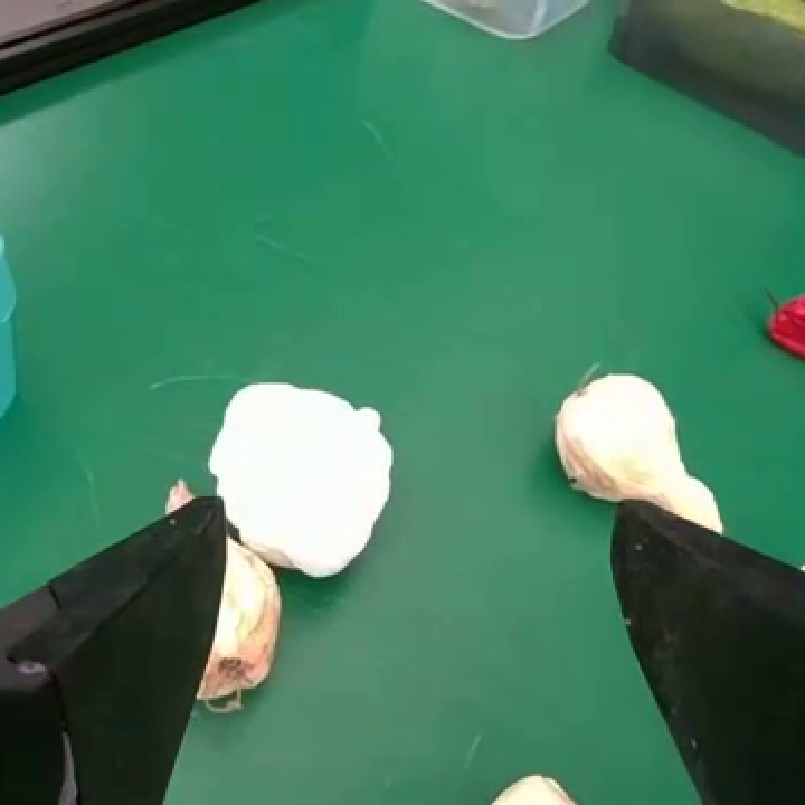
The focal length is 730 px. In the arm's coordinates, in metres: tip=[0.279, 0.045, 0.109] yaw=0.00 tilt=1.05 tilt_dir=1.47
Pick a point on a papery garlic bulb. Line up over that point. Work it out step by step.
Papery garlic bulb: at (618, 446)
Where the gripper would land: (294, 752)
Error right in the image ≈ 0.105 m
Error up in the image ≈ 0.095 m
Image right, in the arm's axes = (cos(yaw), sin(yaw)) = (cos(0.00), sin(0.00)) = (1.000, 0.000)
Image up, in the arm's axes = (-sin(yaw), cos(yaw)) = (0.000, 1.000)
Move = error right · image right + error up · image up = 0.105 · (1.000, 0.000) + 0.095 · (0.000, 1.000) = (0.105, 0.095) m
Goal = tip + move = (0.279, 0.045) + (0.105, 0.095) = (0.384, 0.140) m
Length of the move = √(0.105² + 0.095²) = 0.142 m
Lined up already (within 0.02 m)? 0.142 ≥ 0.02, so no
